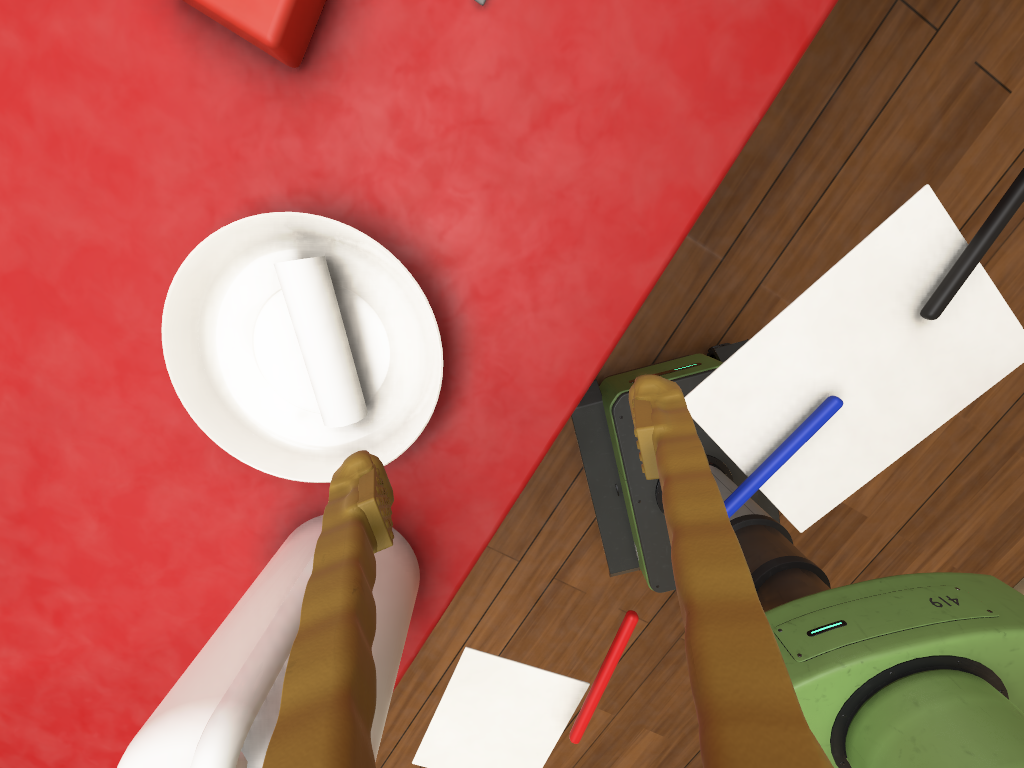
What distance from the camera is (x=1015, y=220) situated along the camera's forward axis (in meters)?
1.18

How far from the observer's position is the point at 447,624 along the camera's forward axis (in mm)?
1487

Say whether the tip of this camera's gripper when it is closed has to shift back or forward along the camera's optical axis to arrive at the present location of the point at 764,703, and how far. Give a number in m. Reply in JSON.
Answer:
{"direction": "back", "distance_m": 0.119}

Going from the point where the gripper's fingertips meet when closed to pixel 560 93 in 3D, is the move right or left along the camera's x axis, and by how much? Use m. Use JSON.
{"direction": "right", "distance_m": 0.046}

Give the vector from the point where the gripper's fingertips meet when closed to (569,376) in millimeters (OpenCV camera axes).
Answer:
(64, -31, 304)

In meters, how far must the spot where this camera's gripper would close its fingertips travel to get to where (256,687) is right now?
0.22

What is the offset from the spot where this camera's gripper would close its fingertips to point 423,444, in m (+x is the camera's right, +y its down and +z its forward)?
(-0.098, 0.046, 0.321)

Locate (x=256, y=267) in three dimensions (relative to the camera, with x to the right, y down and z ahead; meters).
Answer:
(-0.247, -0.113, 0.421)

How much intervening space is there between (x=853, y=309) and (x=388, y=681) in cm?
58.6

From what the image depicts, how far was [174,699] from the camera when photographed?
300mm

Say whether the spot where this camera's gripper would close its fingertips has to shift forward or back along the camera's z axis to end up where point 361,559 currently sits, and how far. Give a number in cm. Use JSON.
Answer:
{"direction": "back", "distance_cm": 5.9}

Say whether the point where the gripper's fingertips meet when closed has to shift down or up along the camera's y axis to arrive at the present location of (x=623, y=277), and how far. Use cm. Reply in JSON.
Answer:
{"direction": "up", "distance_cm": 13.2}

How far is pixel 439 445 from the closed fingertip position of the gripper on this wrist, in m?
0.34

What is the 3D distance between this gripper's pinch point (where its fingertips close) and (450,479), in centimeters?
35.2

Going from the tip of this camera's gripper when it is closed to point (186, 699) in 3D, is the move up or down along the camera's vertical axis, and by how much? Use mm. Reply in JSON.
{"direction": "down", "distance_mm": 191}

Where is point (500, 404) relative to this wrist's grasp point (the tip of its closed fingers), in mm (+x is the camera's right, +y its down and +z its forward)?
(-11, 0, 310)

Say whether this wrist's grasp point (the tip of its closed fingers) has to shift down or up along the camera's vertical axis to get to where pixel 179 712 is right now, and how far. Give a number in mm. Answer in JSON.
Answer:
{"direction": "down", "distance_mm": 193}

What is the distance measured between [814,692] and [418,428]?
1.729ft

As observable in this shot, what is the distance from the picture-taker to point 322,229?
393mm

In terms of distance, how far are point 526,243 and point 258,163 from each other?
0.26 metres
